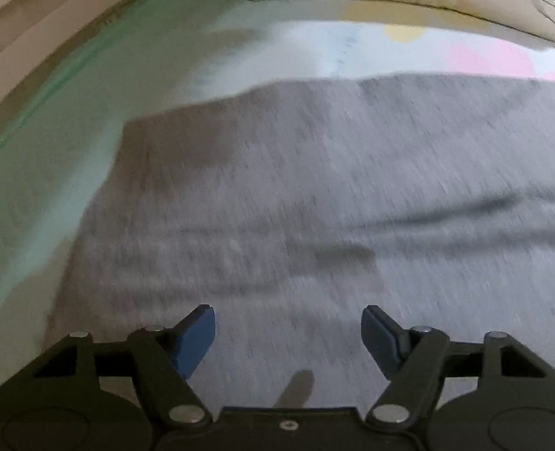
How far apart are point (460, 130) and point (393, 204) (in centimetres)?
13.0

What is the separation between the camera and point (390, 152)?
28.4 centimetres

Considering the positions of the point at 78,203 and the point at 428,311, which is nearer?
the point at 428,311

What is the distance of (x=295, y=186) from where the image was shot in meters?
0.267

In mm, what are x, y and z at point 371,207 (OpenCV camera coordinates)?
(67, -13, 240)

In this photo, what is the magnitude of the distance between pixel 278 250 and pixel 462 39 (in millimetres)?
430

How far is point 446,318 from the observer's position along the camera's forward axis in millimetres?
195

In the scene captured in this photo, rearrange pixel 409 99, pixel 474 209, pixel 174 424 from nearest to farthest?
pixel 174 424, pixel 474 209, pixel 409 99

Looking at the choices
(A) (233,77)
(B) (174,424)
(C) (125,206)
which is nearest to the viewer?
(B) (174,424)

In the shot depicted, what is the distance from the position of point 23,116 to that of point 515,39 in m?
0.850

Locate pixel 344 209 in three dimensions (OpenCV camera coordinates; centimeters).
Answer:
(4.8, -1.1, 24.3)

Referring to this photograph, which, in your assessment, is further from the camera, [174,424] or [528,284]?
[528,284]

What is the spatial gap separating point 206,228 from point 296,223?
2.63 inches

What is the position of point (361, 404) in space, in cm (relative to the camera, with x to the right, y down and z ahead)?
(4.8, 10.4, 17.8)

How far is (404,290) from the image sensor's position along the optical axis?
20.8 centimetres

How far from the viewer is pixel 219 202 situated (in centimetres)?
26.8

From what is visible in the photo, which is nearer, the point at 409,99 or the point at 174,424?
the point at 174,424

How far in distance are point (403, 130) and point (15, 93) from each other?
0.676 meters

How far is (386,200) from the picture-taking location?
239mm

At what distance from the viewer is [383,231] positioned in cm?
23.0

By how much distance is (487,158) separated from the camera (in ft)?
0.842

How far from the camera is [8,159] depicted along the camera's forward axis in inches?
16.68
